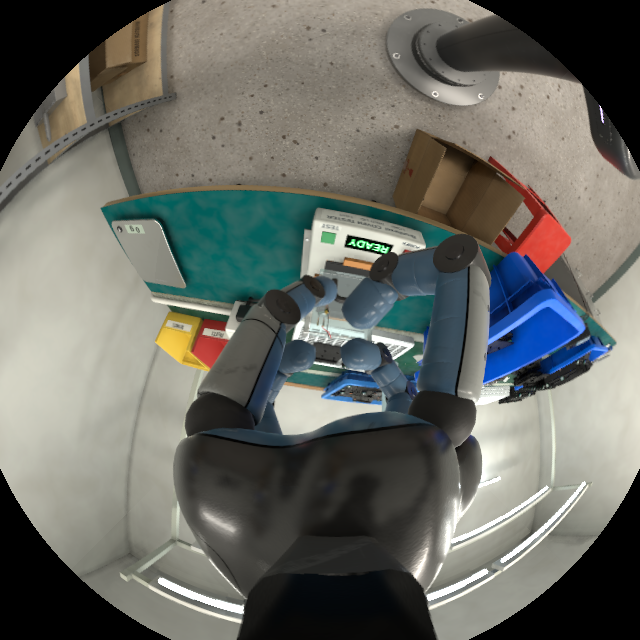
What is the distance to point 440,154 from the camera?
1.368ft

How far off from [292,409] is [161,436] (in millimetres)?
1062

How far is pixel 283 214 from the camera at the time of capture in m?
0.301

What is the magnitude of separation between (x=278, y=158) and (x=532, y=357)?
123.1cm

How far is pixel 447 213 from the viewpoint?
0.901 meters

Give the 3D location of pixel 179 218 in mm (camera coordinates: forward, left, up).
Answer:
(304, 262, 189)

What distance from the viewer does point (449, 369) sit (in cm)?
4.3

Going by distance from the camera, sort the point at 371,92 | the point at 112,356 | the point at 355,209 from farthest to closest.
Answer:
the point at 112,356 → the point at 371,92 → the point at 355,209

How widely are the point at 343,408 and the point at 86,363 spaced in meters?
1.754

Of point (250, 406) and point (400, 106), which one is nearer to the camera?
point (250, 406)

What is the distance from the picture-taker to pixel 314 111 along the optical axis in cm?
58.3

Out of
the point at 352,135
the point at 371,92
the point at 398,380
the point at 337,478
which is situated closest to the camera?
the point at 337,478

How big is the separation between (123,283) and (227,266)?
123.9 cm

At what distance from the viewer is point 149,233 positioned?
1.015 ft

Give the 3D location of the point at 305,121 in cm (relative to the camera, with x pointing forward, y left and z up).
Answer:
(62.8, 6.2, 85.0)

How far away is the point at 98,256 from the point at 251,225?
1.229 meters

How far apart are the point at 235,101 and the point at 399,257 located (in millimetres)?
1102

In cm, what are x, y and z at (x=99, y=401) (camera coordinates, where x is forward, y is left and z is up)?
(75.5, 141.0, -52.1)

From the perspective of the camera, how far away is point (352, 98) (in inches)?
20.25

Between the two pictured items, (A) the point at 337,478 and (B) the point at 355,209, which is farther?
(B) the point at 355,209

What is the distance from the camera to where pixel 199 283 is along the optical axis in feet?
1.559

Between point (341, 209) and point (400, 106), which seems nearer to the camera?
point (341, 209)

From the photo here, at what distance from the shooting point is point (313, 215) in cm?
29.9
